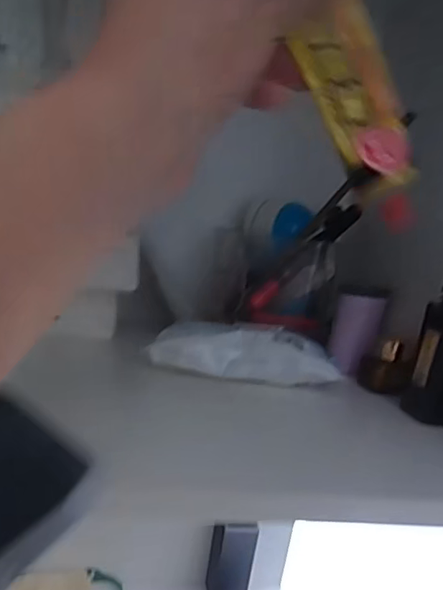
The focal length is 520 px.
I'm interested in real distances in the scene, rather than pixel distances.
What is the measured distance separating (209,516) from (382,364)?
0.346 metres

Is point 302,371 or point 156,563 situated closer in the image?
point 302,371

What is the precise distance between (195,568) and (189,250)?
413 millimetres

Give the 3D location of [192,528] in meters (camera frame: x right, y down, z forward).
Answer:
(-0.038, 0.313, 0.644)

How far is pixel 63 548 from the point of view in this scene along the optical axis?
0.624 m

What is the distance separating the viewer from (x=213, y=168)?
61.2 centimetres

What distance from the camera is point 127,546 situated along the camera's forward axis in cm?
63.4

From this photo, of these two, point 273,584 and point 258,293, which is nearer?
point 258,293

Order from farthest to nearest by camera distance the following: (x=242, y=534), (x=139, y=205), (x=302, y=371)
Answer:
(x=242, y=534) → (x=302, y=371) → (x=139, y=205)

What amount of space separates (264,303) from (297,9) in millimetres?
300

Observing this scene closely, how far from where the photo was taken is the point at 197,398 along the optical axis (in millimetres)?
643

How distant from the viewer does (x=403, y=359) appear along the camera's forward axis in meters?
0.430

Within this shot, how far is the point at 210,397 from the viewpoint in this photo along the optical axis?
0.641 metres

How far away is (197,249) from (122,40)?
0.446 m

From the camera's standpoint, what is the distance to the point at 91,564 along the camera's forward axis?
626mm

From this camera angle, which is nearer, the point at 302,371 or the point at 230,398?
the point at 302,371

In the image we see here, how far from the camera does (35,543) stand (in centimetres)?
11.7

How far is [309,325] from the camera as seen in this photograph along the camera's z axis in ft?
1.709

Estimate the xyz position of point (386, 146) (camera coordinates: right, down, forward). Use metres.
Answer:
(0.068, -0.057, 0.246)

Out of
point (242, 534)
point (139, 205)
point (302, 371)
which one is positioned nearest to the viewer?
point (139, 205)

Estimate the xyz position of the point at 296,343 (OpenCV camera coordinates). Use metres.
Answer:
(0.058, 0.042, 0.414)

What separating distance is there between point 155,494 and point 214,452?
98mm

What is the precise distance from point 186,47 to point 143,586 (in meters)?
0.648
